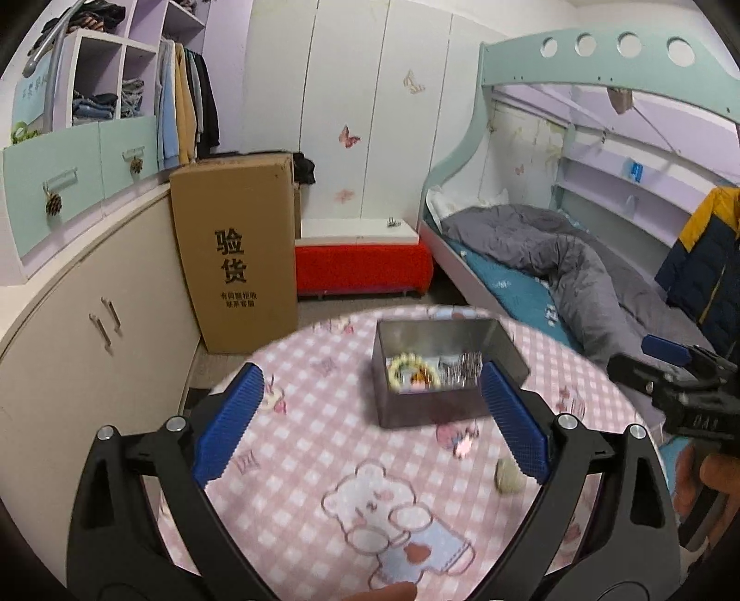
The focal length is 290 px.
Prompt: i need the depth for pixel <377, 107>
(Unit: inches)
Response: Somewhere near 55.0 in.

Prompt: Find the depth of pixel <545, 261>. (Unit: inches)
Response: The camera is 44.0 in from pixel <545, 261>.

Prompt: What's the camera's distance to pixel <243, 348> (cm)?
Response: Roughly 117.9 cm.

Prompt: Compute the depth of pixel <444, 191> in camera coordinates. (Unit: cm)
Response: Close to 172.7 cm.

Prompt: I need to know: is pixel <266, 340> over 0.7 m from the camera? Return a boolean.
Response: true

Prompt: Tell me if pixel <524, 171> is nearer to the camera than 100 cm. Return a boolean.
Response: false

